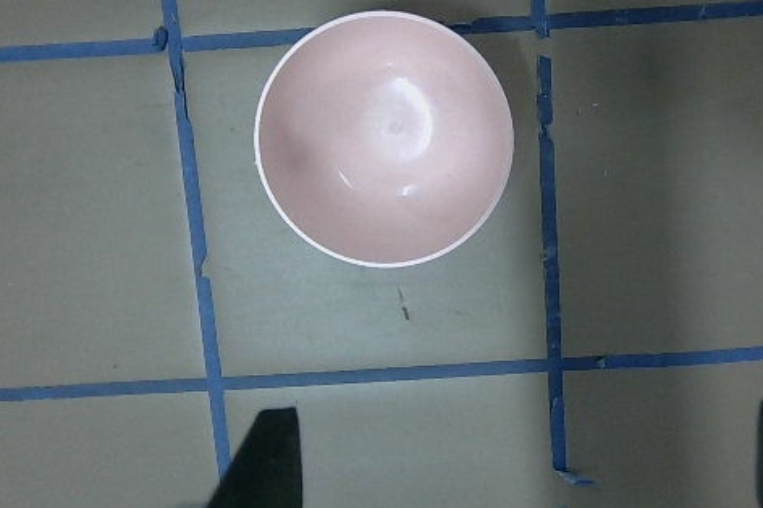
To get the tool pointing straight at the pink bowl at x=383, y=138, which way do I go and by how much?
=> Left: 6.6 cm, up: 3.4 cm.
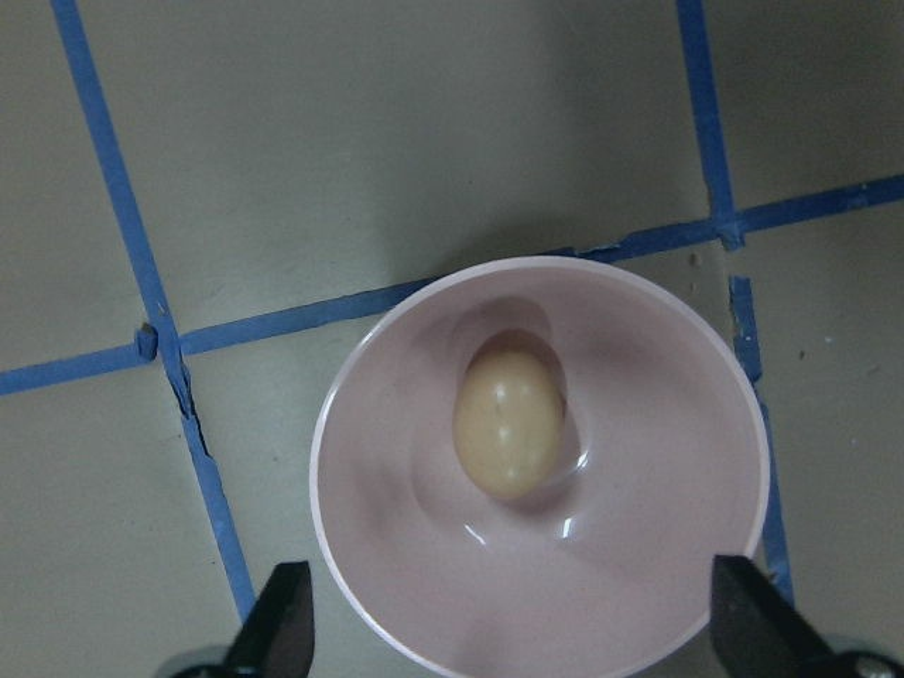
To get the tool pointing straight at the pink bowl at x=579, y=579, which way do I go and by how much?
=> Right: 3.7 cm, down: 4.8 cm.
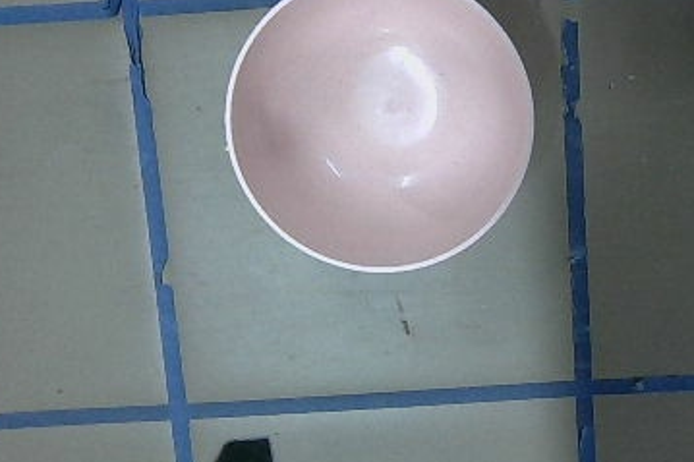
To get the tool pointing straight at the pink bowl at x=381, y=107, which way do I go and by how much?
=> Left: 6.2 cm, up: 3.9 cm.
